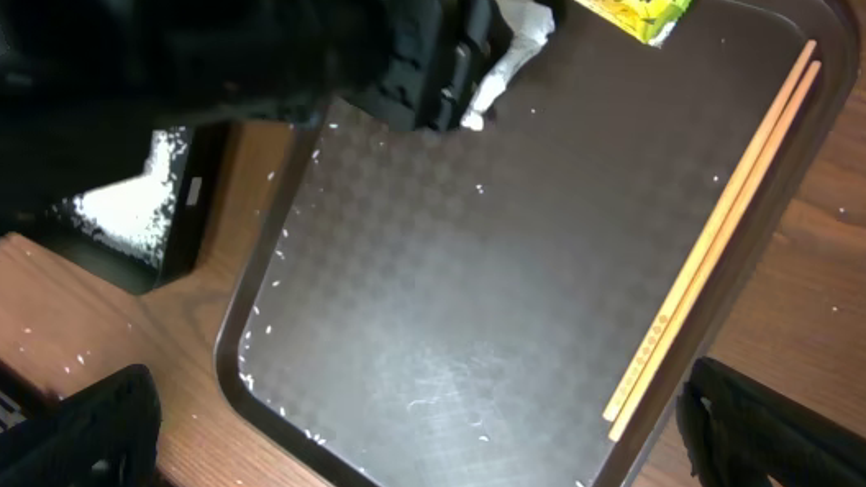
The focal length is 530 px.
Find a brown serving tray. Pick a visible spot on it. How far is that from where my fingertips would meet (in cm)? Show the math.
Where the fingertips would meet: at (409, 409), depth ≈ 9.5 cm
Brown serving tray: at (471, 254), depth ≈ 35.7 cm
Ahead = object depth − fingertip depth = 35.7 − 9.5 = 26.2 cm
Right of the fingertips ≈ 4.1 cm
Down from the fingertips ≈ -0.8 cm
Distance = √(ahead² + right² + down²) = √(26.2² + 4.1² + (-0.8)²) = 26.5 cm
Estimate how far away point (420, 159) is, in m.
0.369
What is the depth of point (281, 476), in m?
0.419
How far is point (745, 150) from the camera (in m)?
0.297
